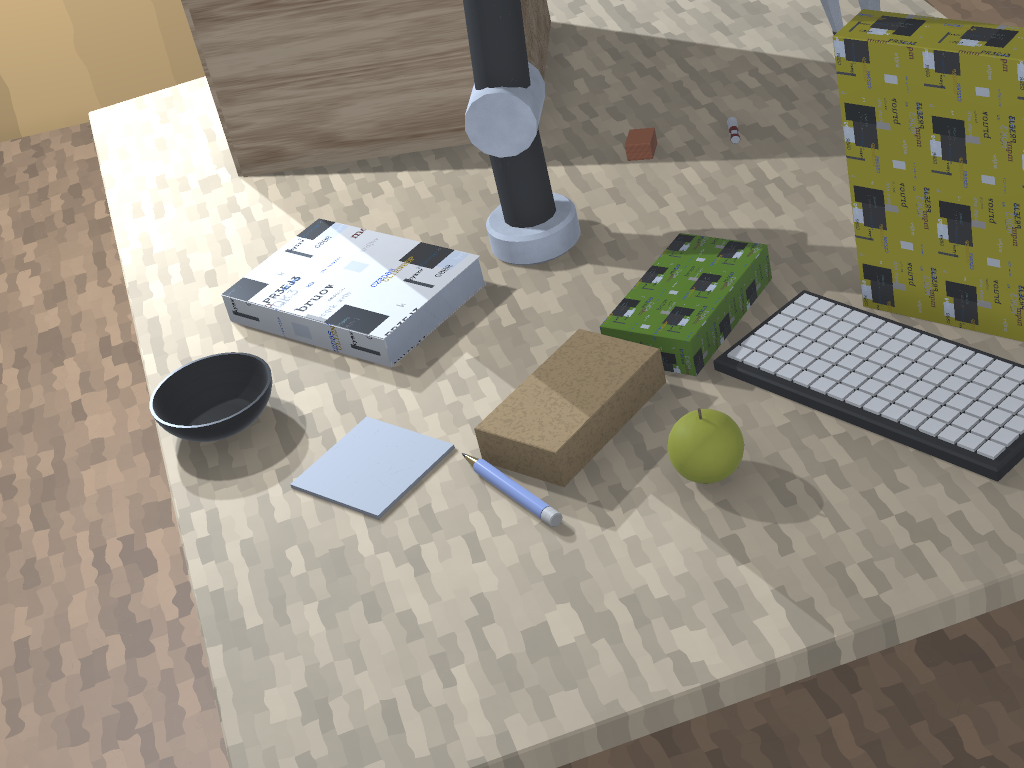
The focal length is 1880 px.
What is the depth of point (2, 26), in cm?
403.7
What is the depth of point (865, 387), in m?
1.609
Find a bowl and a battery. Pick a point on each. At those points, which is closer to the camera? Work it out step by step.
Bowl: at (212, 396), depth ≈ 182.3 cm
Battery: at (733, 130), depth ≈ 203.6 cm
Depths: 182.3 < 203.6
Closer to the camera: bowl
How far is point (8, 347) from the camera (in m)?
3.443
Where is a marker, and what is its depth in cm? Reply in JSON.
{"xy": [515, 491], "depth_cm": 159.8}
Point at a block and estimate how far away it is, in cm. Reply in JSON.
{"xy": [641, 144], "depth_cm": 203.4}
